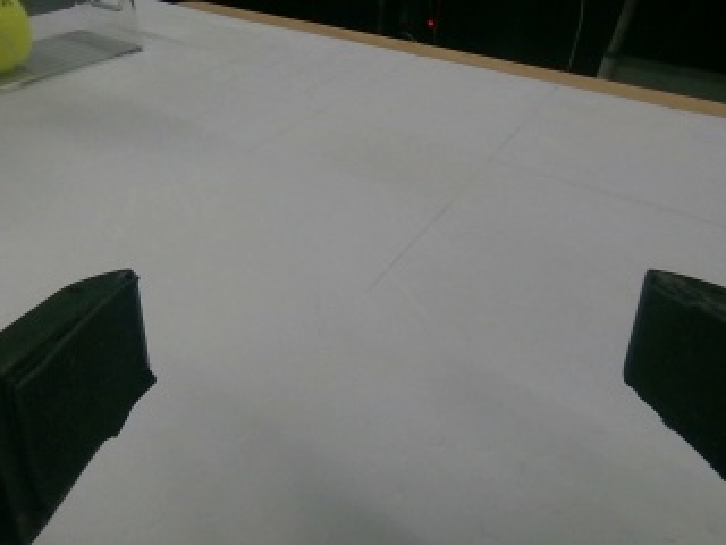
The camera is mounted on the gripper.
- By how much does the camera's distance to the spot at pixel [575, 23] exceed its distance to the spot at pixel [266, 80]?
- Roughly 1026 millimetres.
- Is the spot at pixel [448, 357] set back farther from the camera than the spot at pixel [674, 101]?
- No.
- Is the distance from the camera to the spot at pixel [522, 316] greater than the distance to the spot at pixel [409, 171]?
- No.
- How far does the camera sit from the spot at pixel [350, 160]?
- Roughly 279 millimetres.
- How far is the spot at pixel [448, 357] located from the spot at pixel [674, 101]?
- Roughly 336 millimetres.
